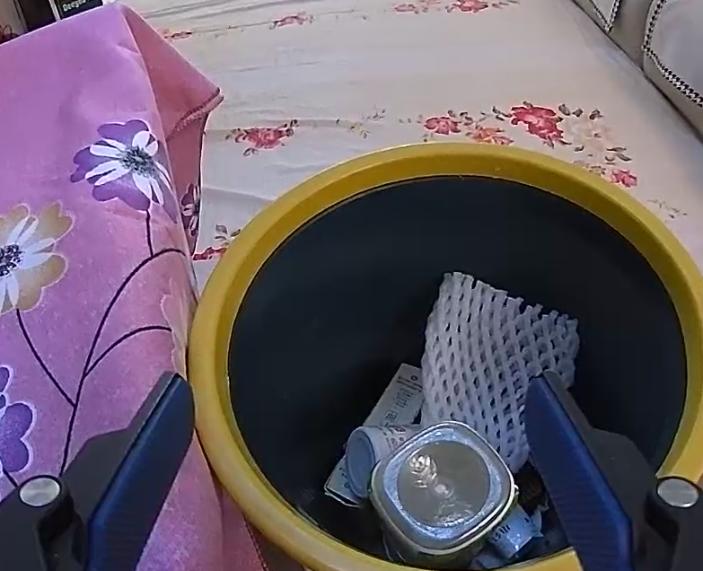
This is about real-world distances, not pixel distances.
Question: For the log: distance between pixel <606, 43> and pixel <232, 47>? Tell me briefly.
Answer: Around 1102 millimetres, point to point.

Question: camera-to-pixel <229, 264> minus camera-to-pixel <171, 301>? Answer in a sentence.
Answer: Pixel <229, 264> sits 46 millimetres further back.

Question: Determine whether pixel <399, 472> is located at a distance greater than 100 millimetres from the camera.
Answer: yes

Question: Depth estimate for pixel <606, 43>, please. Tell me briefly.
Answer: 1346 millimetres.

Question: Guess how far pixel <259, 421> is from the lens. Answer in a sentence.
Answer: It's 269 millimetres away.

Question: Can you measure pixel <259, 421> to pixel <496, 198>? Answer in a sentence.
Answer: They're about 175 millimetres apart.

Question: Tell me how far into the scene pixel <496, 198> sits, measured from the camera. Tell me briefly.
Answer: 298 millimetres.

Question: What distance is there between pixel <171, 301> and pixel <399, 472>? Answer in a sentence.
Answer: It's about 110 millimetres.

